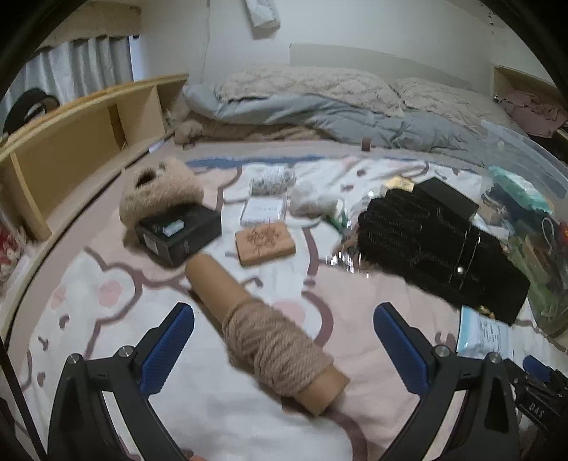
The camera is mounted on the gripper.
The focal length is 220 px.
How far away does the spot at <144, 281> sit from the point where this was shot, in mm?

Estimated at 245mm.

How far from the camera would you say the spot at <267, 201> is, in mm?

Looks like 368mm.

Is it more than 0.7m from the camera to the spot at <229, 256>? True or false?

false

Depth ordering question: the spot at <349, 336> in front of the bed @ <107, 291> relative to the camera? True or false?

true

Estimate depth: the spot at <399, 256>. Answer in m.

Around 0.230m.

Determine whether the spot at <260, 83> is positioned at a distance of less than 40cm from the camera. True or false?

false

